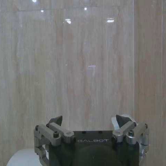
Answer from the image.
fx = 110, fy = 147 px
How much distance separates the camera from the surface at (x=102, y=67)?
I'd say 66.4 cm.

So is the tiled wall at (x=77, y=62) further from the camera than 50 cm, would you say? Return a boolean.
true

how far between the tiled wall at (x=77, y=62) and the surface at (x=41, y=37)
Just about 23.8 cm.

